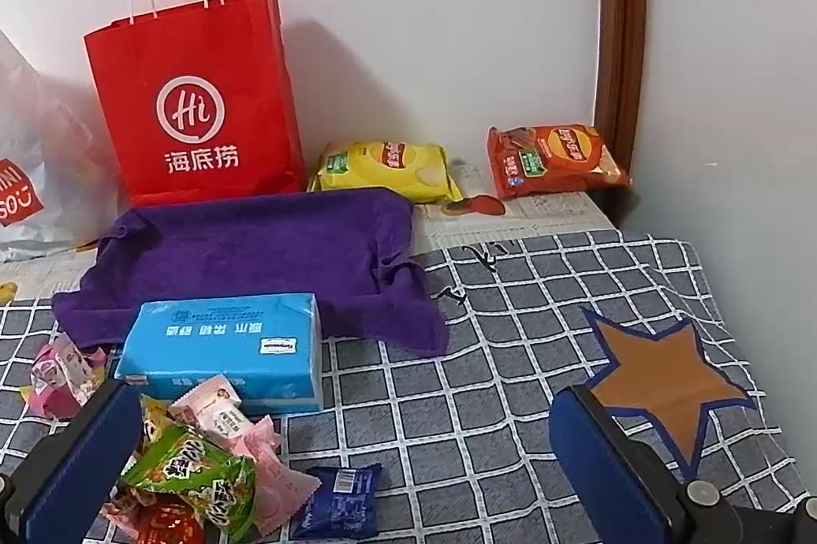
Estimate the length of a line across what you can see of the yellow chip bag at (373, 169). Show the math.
Physical size: about 16.7 cm
Opposite edges: (318, 166), (450, 175)
Size in pixels = sqrt((450 - 318)^2 + (175 - 166)^2) = 132 px
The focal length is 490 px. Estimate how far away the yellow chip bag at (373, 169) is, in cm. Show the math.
Depth = focal length * physical size / size in pixels = 490 * 16.7 / 132 = 62.0 cm
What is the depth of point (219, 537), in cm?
27.2
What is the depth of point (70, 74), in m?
0.596
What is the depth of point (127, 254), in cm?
53.5
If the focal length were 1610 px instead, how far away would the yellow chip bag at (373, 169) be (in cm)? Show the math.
Depth = focal length * physical size / size in pixels = 1610 * 16.7 / 132 = 203.7 cm
